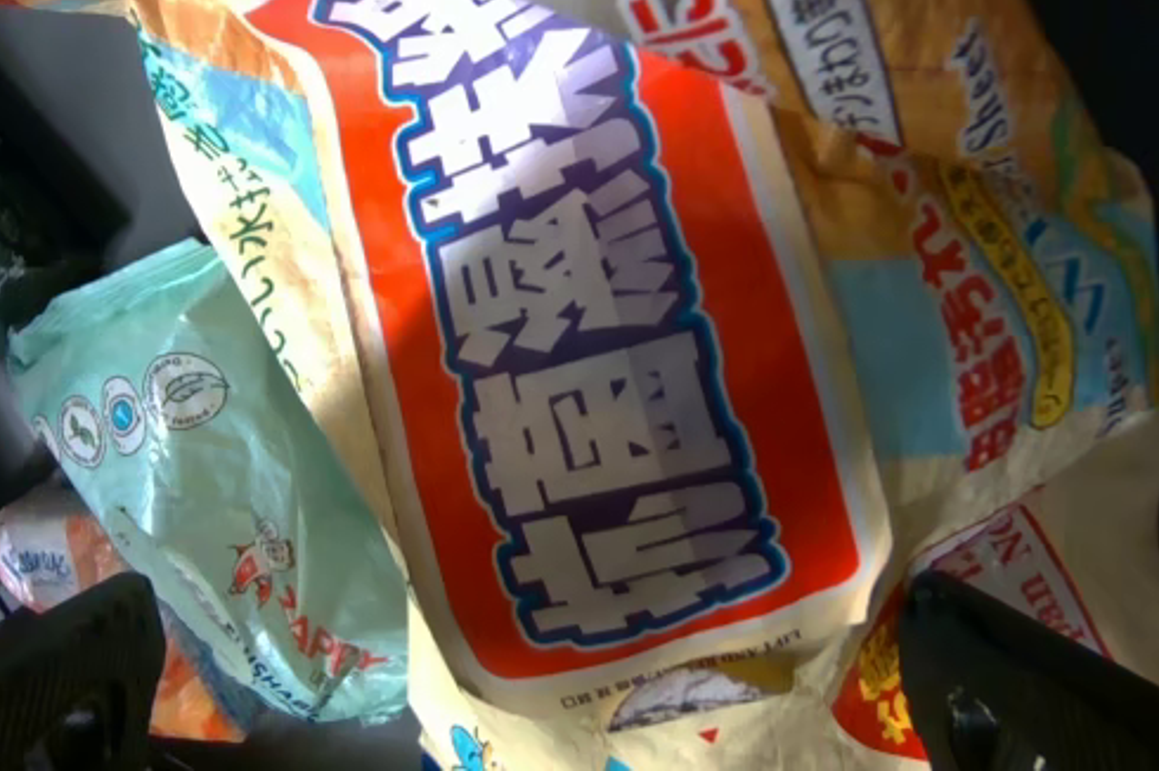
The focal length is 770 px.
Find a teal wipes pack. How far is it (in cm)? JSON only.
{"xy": [166, 412], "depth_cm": 13.9}
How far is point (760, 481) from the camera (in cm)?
7.4
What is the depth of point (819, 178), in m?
0.07
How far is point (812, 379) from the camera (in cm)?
7.1
